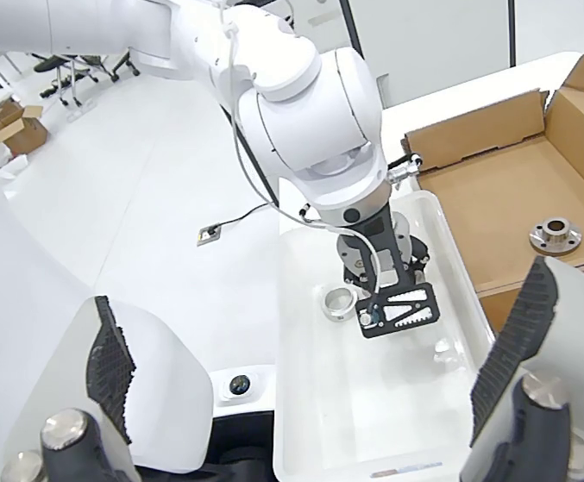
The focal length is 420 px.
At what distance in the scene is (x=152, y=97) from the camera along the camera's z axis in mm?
4063

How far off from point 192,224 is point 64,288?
1.844m

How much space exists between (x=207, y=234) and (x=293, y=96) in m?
1.839

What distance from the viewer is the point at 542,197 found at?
52.1 centimetres

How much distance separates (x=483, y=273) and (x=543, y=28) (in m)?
2.510

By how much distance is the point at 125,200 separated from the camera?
280.7 centimetres

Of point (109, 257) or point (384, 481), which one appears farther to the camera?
point (109, 257)

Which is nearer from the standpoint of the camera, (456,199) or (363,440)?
(363,440)

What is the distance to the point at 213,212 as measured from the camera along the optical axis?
2.249 meters

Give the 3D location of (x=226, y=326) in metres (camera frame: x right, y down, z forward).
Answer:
(-0.270, 0.337, 1.634)

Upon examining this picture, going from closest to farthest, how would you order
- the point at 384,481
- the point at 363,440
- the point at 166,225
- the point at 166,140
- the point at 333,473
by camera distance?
1. the point at 333,473
2. the point at 384,481
3. the point at 363,440
4. the point at 166,225
5. the point at 166,140

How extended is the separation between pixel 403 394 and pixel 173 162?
271.1 centimetres

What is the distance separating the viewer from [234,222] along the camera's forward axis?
2.105 metres

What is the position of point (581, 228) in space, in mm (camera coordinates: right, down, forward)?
(347, -16, 464)

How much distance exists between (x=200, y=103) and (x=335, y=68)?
11.016ft

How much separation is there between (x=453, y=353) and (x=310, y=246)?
226mm

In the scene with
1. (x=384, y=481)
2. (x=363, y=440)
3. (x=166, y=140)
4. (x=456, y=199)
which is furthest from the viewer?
(x=166, y=140)

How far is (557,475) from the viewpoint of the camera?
0.188 ft

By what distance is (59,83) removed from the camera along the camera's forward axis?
467.0cm

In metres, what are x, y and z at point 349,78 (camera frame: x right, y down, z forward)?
(0.039, -0.116, 0.300)

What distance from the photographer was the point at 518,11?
2.525m

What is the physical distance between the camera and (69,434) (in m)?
0.073

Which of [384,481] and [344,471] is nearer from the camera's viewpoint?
[344,471]
